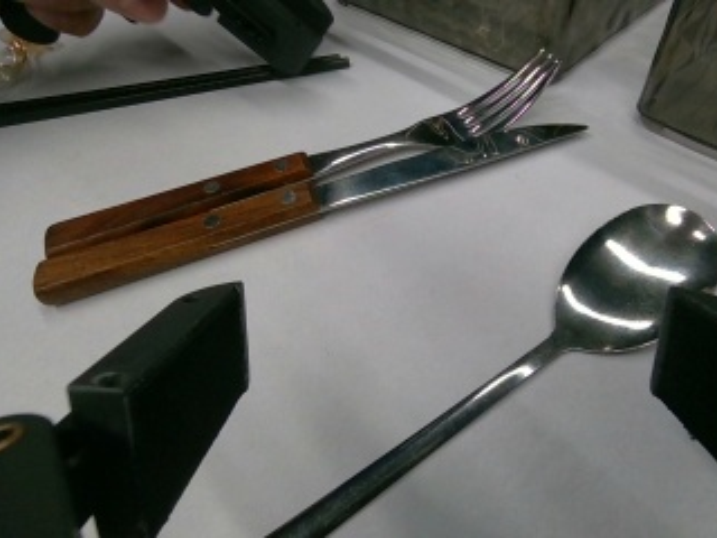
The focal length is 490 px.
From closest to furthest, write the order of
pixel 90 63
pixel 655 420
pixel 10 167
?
1. pixel 655 420
2. pixel 10 167
3. pixel 90 63

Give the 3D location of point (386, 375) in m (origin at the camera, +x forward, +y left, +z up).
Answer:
(0.138, -0.008, -0.030)

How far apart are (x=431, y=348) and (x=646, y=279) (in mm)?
62

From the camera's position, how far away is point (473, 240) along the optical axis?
161mm

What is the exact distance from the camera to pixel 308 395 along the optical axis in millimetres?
138

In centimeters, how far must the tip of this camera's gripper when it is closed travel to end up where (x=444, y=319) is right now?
3.5

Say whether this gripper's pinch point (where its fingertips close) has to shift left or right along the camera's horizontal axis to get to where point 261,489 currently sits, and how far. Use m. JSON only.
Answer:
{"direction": "left", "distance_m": 0.043}

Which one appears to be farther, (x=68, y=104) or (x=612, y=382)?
(x=68, y=104)

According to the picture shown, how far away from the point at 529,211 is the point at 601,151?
1.68 inches

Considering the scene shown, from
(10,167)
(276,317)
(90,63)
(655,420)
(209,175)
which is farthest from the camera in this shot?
(90,63)

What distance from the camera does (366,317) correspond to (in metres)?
0.150

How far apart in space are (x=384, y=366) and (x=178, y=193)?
101mm

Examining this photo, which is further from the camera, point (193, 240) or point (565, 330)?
point (193, 240)

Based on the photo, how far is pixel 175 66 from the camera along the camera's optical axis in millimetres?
262

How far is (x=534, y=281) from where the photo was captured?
148mm

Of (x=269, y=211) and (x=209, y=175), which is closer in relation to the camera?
(x=269, y=211)

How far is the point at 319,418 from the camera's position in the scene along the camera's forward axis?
13.3 centimetres

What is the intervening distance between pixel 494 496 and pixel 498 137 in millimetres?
128

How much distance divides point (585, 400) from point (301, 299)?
8.9 centimetres

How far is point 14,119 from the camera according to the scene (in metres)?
0.248

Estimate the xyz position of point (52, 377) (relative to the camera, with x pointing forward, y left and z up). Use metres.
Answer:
(0.157, 0.093, -0.033)

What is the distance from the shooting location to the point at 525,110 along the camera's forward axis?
18.7cm

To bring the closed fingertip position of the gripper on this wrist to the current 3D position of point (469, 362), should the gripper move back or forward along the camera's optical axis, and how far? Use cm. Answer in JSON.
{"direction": "forward", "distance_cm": 2.4}

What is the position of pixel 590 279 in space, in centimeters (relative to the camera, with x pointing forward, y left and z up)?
(13.4, -6.7, -0.3)

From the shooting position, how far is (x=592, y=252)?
136mm

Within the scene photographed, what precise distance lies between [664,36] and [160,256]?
188 mm

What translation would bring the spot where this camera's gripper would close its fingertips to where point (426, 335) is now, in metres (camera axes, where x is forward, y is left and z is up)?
(0.032, -0.002, -0.011)
